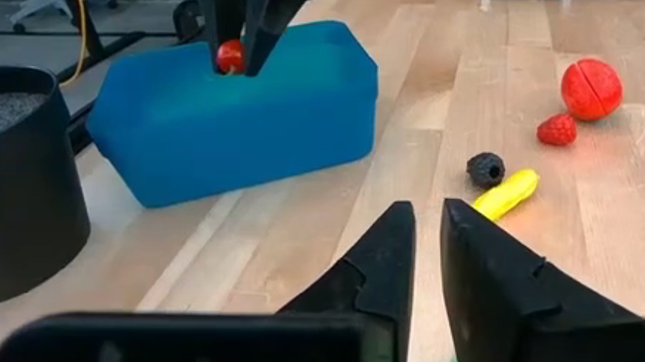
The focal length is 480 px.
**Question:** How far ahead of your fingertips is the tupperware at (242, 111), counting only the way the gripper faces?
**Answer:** 0.193 m

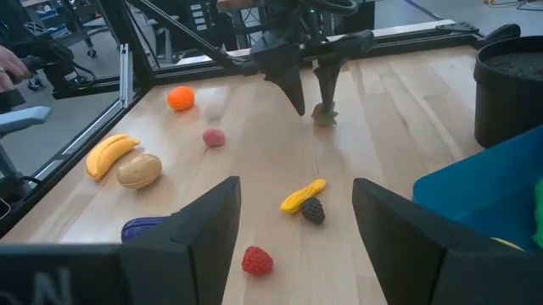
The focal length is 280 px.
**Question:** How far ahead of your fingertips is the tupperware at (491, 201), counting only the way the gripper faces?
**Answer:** 0.129 m

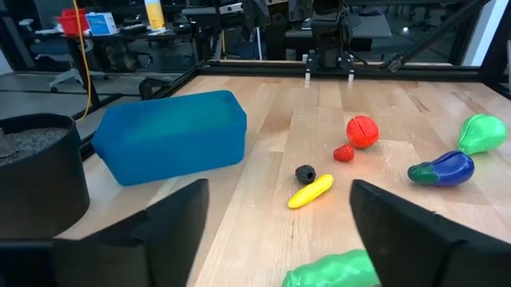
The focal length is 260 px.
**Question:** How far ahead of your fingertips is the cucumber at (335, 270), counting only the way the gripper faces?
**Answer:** 0.051 m

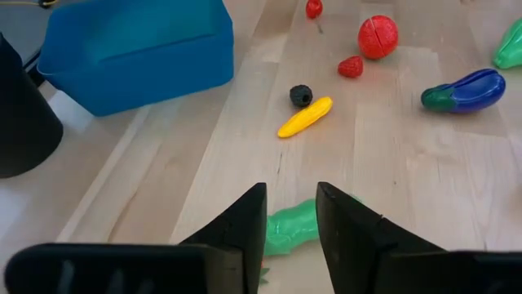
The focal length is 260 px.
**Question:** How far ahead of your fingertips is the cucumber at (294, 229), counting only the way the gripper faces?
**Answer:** 0.058 m

